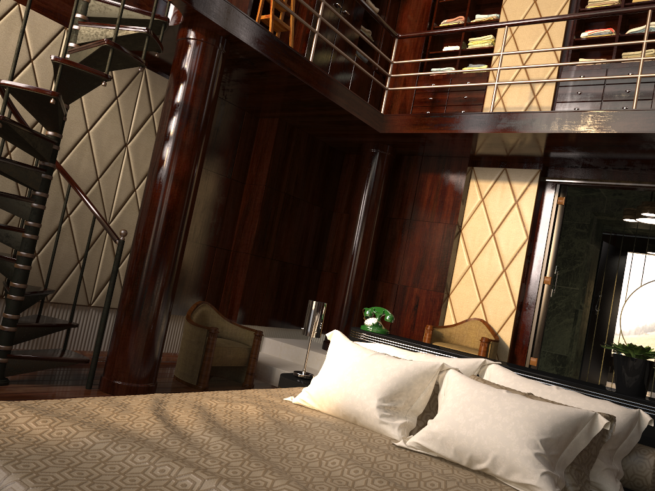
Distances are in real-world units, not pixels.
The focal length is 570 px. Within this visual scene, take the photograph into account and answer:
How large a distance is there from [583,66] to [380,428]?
4051mm

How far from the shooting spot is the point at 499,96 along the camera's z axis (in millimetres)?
5053

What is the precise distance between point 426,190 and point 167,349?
8.73 ft

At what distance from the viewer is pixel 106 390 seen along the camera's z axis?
128 inches

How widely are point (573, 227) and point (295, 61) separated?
3718 millimetres

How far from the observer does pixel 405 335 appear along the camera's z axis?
507cm

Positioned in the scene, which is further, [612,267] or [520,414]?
[612,267]

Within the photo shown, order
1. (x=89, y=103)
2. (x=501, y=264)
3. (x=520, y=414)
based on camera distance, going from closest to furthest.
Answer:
(x=520, y=414), (x=89, y=103), (x=501, y=264)

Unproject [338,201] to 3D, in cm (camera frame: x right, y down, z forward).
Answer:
(11, -44, 575)

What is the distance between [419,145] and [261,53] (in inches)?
73.2

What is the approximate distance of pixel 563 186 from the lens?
15.6 feet

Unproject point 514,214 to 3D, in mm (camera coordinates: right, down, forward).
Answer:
(1579, -262, 4787)

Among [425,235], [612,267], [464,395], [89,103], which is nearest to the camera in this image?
[464,395]

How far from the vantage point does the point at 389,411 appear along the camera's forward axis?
1.94 meters

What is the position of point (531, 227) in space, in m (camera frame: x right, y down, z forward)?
(1.69, -0.15, 4.71)

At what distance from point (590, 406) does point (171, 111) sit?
2.67m

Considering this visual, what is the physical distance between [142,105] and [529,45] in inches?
130

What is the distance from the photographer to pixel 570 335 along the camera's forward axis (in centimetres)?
586

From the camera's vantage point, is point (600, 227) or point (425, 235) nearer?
point (425, 235)

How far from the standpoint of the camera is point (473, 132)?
4.32 meters

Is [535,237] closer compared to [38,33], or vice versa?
[38,33]

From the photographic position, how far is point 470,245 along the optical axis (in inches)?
195

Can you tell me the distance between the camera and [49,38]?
11.7 ft
